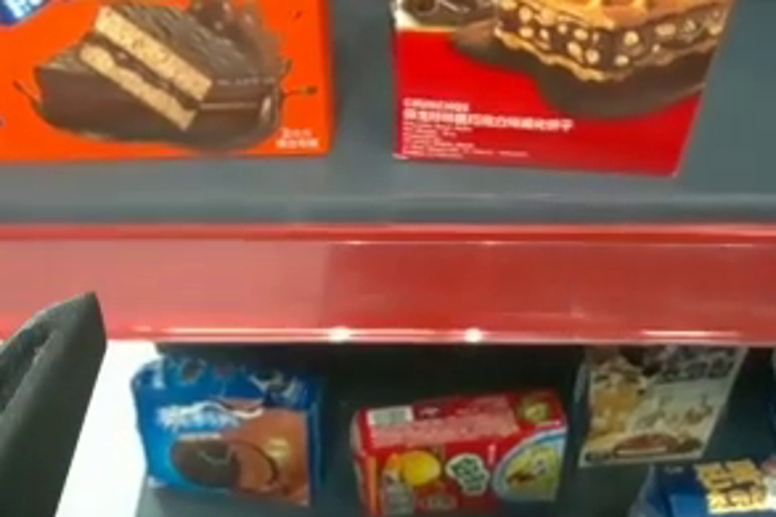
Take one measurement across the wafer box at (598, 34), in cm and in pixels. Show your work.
Physical size ≈ 9.5 cm
Endpoints: (398, 34), (721, 34)
Apparent size = 721 - 398 = 323 px
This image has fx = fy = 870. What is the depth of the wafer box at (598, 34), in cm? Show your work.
Depth = focal length * physical size / apparent size = 870 * 9.5 / 323 = 25.6 cm
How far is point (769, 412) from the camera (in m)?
0.679
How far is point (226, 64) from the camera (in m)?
0.272
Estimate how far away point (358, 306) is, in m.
0.294
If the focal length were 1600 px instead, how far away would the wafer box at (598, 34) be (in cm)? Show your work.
Depth = focal length * physical size / apparent size = 1600 * 9.5 / 323 = 47.1 cm
